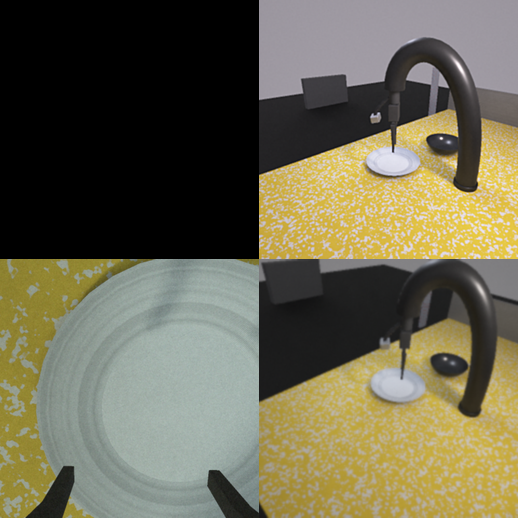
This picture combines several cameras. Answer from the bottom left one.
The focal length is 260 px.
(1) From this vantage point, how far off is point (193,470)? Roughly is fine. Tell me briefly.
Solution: Point (193,470) has a depth from the camera of 24 cm.
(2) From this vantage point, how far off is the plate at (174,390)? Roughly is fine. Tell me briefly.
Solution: The plate at (174,390) has a depth from the camera of 22 cm.
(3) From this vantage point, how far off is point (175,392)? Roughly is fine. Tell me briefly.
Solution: Point (175,392) has a depth from the camera of 22 cm.
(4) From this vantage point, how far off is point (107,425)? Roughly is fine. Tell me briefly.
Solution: Point (107,425) has a depth from the camera of 23 cm.
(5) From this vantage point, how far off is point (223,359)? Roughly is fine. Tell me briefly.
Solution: Point (223,359) has a depth from the camera of 22 cm.
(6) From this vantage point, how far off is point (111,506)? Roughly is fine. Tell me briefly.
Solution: Point (111,506) has a depth from the camera of 23 cm.
